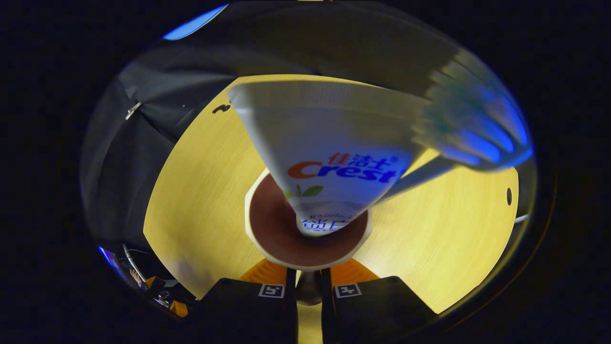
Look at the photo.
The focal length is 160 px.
Which of the two, the spot at pixel column 192, row 104 or the spot at pixel column 203, row 181, is further from the camera?

spot at pixel column 192, row 104

The spot at pixel column 216, row 219 or the spot at pixel column 402, row 234, farther from camera?

spot at pixel column 216, row 219

Depth check: which is nearer the camera, the spot at pixel column 238, row 170 or the spot at pixel column 216, row 115?

spot at pixel column 238, row 170

